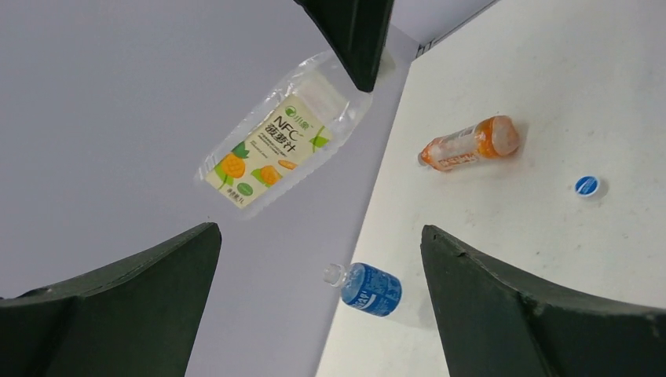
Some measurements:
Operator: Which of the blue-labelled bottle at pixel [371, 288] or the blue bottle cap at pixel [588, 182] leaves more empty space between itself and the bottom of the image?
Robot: The blue bottle cap
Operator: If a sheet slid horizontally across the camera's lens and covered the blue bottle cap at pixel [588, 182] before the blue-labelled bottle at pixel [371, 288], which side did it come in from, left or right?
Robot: Right
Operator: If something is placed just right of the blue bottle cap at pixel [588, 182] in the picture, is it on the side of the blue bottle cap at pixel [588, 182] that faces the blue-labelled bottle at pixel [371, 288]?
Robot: No
